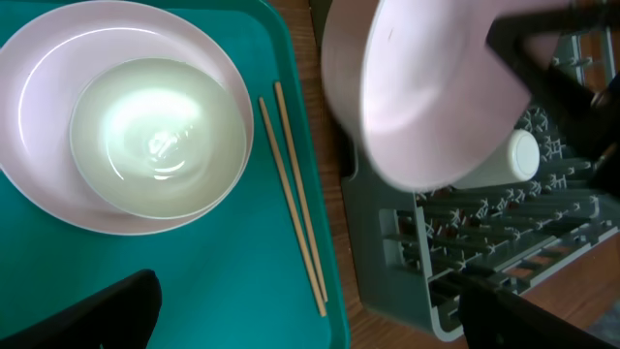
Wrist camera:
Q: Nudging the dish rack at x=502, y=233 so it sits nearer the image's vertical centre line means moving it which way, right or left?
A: Left.
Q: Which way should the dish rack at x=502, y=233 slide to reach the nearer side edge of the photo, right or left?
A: Right.
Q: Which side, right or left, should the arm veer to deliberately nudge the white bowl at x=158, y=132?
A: Left.
